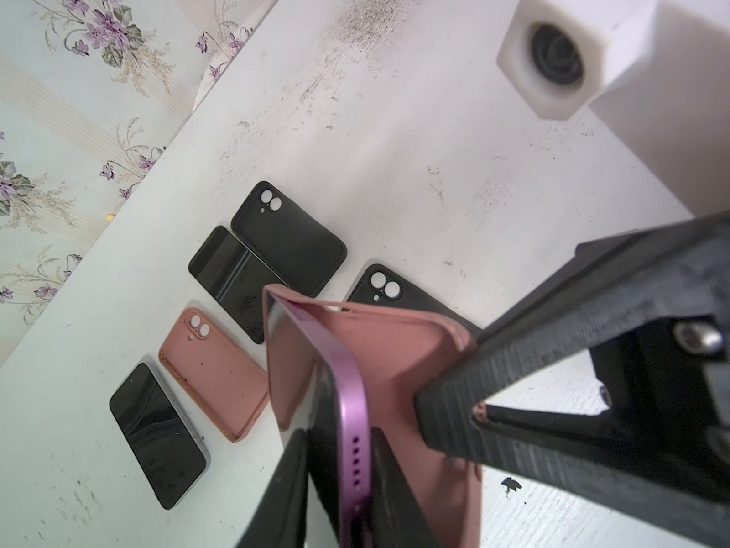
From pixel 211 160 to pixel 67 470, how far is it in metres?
0.416

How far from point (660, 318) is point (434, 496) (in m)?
0.073

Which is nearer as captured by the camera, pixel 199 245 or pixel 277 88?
pixel 199 245

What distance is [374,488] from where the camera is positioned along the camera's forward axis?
0.073m

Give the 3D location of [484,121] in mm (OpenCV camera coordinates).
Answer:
(131, -159, 355)

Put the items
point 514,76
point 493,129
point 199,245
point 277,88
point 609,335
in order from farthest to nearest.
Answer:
point 277,88, point 199,245, point 493,129, point 514,76, point 609,335

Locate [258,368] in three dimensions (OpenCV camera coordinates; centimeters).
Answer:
(-12.1, 9.9, 33.6)

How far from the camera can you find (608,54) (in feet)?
0.257

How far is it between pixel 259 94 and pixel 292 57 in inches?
2.71

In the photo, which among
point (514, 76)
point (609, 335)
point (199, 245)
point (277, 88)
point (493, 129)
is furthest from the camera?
point (277, 88)

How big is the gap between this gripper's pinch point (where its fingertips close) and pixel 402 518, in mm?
36

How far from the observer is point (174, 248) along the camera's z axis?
39.8 cm

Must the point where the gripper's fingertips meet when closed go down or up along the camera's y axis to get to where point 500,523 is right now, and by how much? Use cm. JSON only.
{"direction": "down", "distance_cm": 14.6}

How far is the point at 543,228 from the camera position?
31.8 centimetres

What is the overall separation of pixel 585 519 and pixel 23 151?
69.3 cm

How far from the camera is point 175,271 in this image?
390 millimetres

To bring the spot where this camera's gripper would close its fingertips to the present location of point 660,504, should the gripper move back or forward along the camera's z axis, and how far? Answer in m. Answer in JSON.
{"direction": "back", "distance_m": 0.020}

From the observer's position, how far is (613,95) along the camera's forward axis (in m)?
0.095

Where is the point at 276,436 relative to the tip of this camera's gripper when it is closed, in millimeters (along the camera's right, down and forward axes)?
(-85, 111, 226)

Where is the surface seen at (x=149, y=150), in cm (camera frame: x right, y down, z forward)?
(-34.1, -18.3, 45.4)

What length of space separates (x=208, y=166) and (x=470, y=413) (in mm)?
451

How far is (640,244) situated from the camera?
8.6 cm

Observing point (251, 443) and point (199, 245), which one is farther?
point (199, 245)

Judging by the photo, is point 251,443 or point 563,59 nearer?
point 563,59

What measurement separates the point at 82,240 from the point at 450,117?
55.4 centimetres

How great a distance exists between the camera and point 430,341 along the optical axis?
96mm

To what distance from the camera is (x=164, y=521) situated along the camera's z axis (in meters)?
0.321
